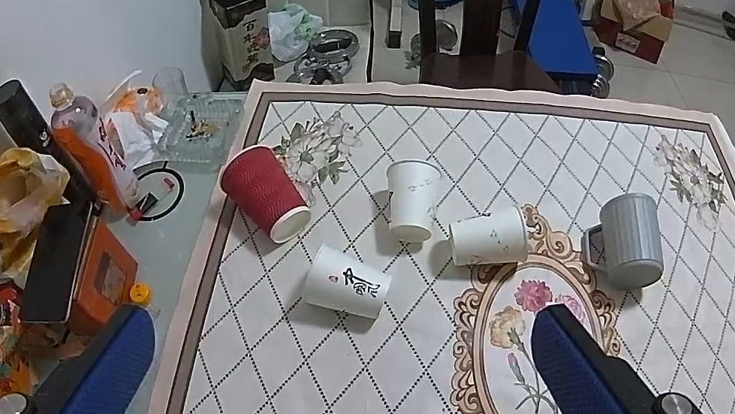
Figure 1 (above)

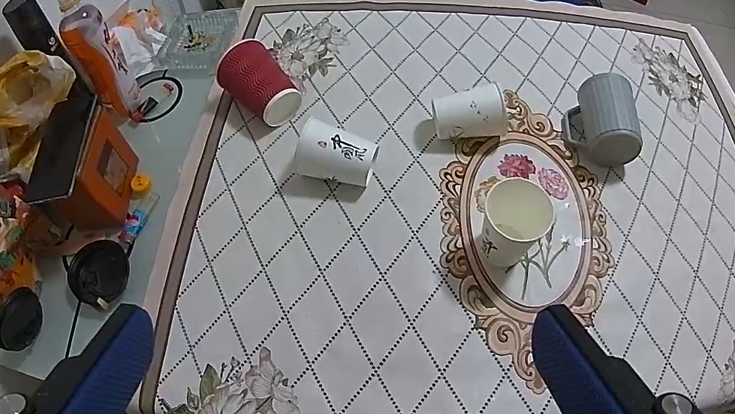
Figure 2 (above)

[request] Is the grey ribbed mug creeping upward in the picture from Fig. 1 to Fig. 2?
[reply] Yes
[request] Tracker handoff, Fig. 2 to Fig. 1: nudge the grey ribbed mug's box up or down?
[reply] Down
